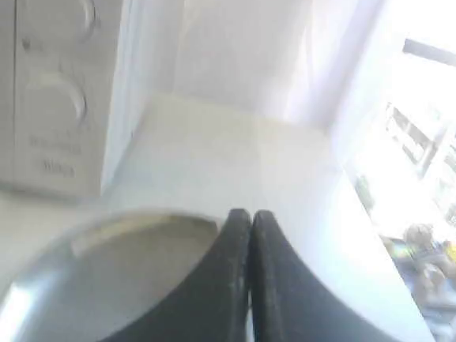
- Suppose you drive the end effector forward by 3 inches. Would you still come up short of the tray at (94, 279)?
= Yes.
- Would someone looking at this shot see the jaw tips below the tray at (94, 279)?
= No.
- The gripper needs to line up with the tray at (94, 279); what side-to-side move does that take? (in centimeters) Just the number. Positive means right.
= -12.4
